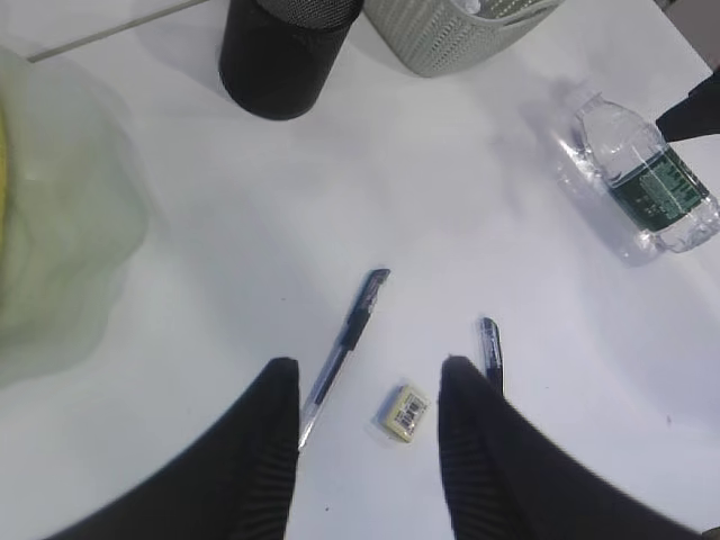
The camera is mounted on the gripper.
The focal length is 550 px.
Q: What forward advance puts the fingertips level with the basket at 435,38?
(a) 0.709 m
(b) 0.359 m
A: (b) 0.359 m
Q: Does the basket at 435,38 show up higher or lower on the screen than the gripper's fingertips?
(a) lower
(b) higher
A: (b) higher
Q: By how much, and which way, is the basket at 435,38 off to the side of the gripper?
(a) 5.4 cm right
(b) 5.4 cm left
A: (a) 5.4 cm right
